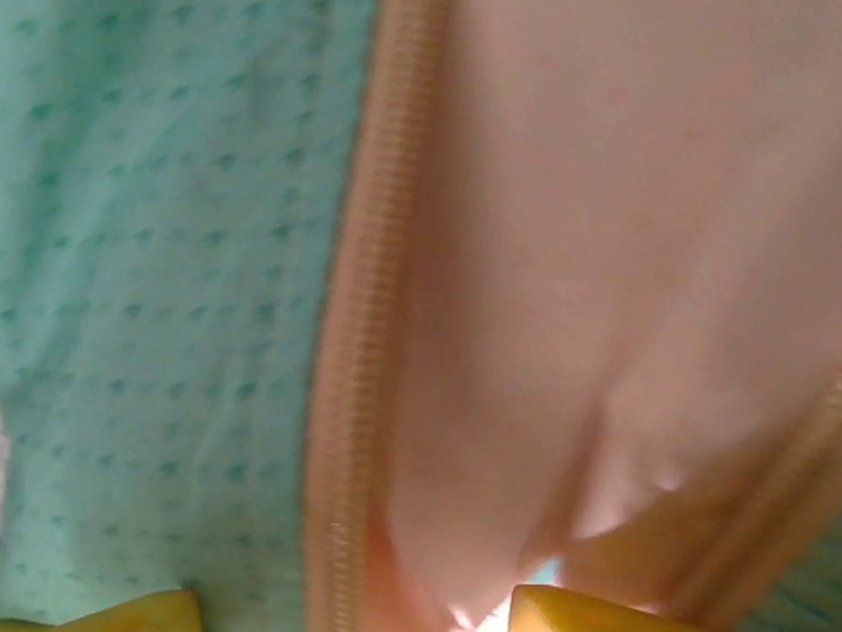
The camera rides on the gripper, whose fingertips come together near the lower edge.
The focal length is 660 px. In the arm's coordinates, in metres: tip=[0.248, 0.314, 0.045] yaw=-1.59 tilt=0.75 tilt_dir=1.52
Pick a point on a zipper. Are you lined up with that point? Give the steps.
Zipper: at (827, 460)
Where the gripper would land if it went straight down: (446, 543)
Offset right in the image: about 0.044 m
Offset up in the image: about 0.033 m
Image right, in the arm's axes = (cos(yaw), sin(yaw)) = (cos(-1.59), sin(-1.59)) = (-0.019, -1.000)
Image up, in the arm's axes = (-sin(yaw), cos(yaw)) = (1.000, -0.019)
Move = offset right * image right + offset up * image up = 0.044 * (-0.019, -1.000) + 0.033 * (1.000, -0.019) = (0.032, -0.045) m
Goal = tip + move = (0.248, 0.314) + (0.032, -0.045) = (0.280, 0.269) m
Distance to move = sqrt(0.032^2 + (-0.045)^2) = 0.055 m
Lined up (within 0.02 m)? 0.055 >= 0.02, so no
